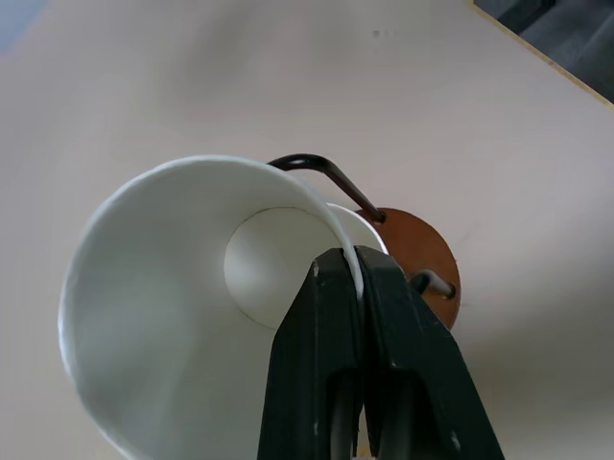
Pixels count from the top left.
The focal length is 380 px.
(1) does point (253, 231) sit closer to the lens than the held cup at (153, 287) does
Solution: no
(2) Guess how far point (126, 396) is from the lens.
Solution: approx. 8.8 centimeters
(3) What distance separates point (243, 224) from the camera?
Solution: approx. 14.9 centimeters
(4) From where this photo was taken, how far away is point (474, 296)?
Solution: approx. 22.6 centimeters
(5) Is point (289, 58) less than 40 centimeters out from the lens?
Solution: yes
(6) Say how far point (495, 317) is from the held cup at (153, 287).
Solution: approx. 19.3 centimeters
